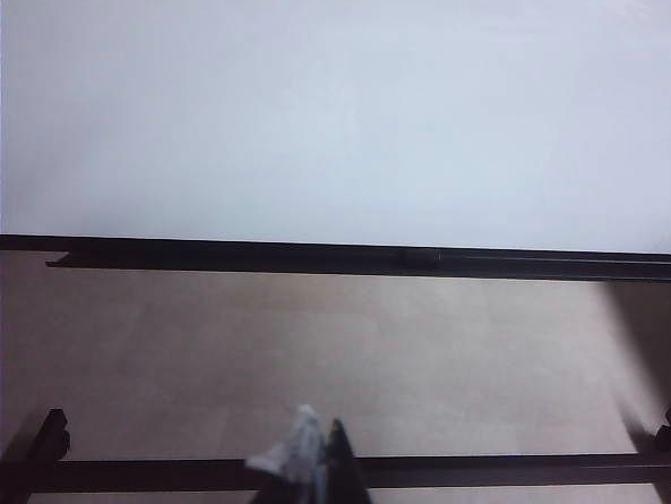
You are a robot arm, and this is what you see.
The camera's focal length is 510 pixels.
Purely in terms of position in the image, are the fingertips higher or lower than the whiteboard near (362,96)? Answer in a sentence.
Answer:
The fingertips are lower in the image.
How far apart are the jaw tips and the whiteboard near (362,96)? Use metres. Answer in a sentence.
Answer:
It's 0.328 m.
